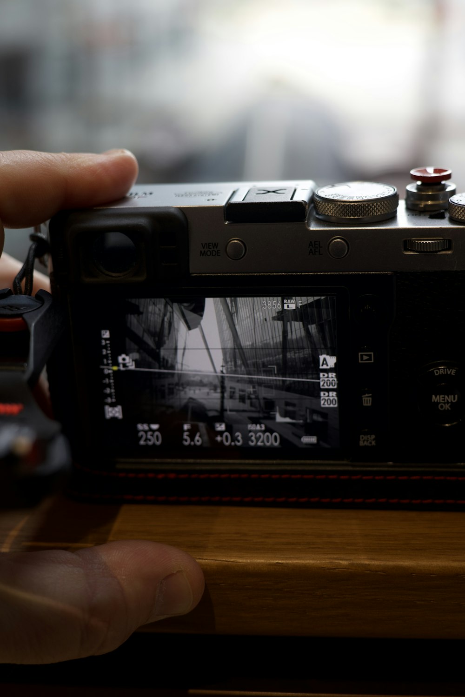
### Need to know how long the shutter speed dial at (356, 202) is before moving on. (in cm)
2 cm

